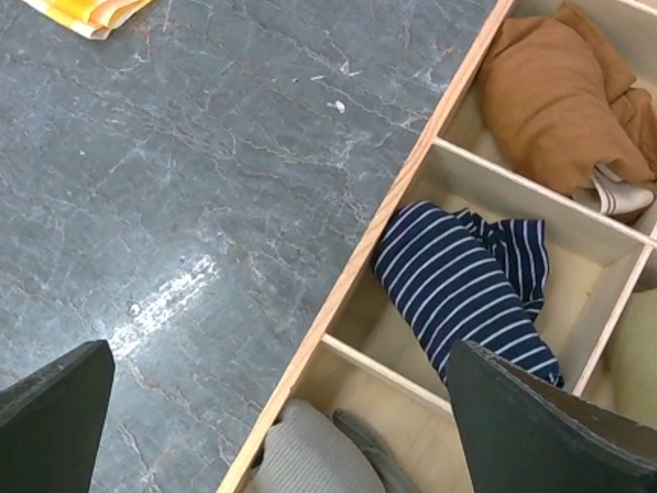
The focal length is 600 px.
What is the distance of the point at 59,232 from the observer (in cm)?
33.6

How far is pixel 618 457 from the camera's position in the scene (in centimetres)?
7.9

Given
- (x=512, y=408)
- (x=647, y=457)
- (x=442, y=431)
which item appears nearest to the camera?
(x=647, y=457)

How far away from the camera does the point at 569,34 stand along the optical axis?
1.025ft

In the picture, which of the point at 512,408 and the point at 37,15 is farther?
the point at 37,15

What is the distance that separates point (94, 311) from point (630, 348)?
0.891ft

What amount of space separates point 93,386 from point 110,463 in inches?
7.86

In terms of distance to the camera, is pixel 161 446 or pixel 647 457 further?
pixel 161 446

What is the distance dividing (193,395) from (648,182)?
249mm

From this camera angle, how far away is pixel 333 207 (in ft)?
1.10

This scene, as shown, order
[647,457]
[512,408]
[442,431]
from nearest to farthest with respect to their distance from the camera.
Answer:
[647,457] < [512,408] < [442,431]

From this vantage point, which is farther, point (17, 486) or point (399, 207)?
point (399, 207)

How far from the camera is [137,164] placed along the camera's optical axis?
0.35 m

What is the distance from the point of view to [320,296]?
32.2 cm

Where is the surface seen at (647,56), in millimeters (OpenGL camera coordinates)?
(167, 99, -327)

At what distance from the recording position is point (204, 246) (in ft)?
1.09

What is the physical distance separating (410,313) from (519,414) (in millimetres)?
173

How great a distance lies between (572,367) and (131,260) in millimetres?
234

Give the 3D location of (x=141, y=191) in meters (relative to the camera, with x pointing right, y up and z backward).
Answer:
(-0.109, 0.032, -0.341)

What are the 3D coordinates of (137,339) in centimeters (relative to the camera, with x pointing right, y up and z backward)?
(-10.5, -5.1, -31.8)

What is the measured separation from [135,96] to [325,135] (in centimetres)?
11.9

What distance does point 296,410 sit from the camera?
0.26 metres

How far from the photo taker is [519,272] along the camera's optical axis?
29.9cm
